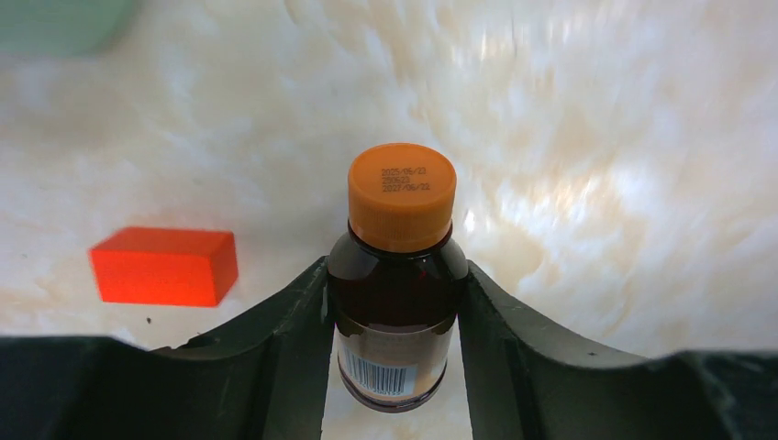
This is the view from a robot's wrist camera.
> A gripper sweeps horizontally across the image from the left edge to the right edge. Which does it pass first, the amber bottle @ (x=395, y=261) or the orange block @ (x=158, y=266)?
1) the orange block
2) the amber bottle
1)
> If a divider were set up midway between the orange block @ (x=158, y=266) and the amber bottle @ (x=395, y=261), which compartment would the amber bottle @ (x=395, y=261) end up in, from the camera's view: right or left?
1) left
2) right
2)
